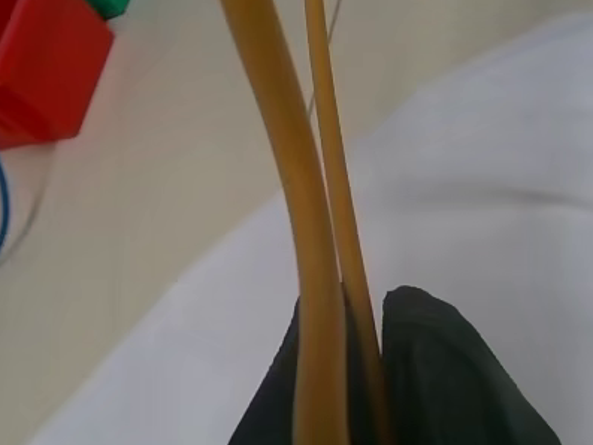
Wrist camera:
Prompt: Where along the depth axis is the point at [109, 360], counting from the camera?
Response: 30.3 centimeters

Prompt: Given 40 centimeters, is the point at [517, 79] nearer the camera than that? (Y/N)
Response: Y

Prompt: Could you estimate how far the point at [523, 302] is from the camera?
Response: 20.5 centimeters

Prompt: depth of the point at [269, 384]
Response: 7.0 centimeters

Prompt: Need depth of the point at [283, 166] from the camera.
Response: 6.8 centimeters

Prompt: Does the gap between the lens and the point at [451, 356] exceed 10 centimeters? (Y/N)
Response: N

